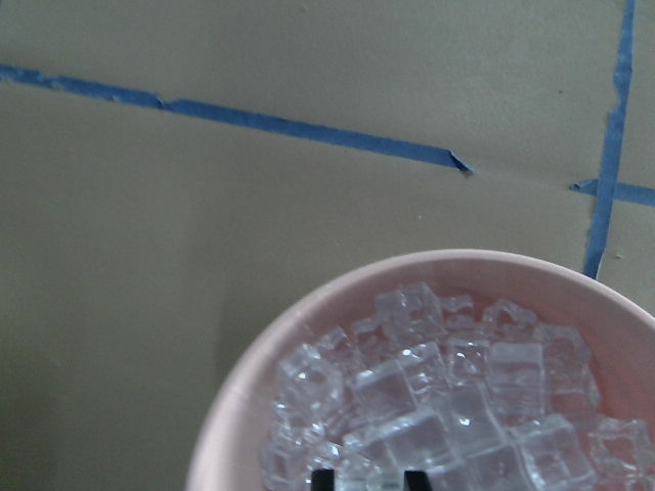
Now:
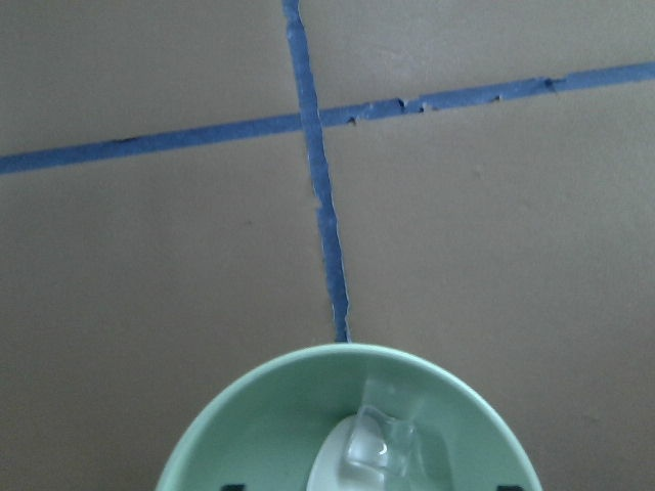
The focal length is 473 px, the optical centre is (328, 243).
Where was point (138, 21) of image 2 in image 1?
out of view
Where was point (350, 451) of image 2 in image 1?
out of view
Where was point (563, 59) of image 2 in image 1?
[180, 87]
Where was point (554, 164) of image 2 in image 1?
[126, 168]
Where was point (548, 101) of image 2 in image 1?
[149, 117]
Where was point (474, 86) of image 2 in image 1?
[101, 85]
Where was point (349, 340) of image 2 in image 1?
out of view
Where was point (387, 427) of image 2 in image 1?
out of view
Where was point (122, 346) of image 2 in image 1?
out of view
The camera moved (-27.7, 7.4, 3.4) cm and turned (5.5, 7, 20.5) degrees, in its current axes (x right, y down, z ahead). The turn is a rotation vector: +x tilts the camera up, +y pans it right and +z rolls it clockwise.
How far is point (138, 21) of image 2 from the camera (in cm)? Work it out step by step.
Match in image 1: out of view, so can't triangulate
Depth by eye ≈ 25.8 cm
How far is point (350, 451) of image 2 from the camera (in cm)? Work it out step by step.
Match in image 1: out of view, so can't triangulate
Depth by eye ≈ 19.9 cm
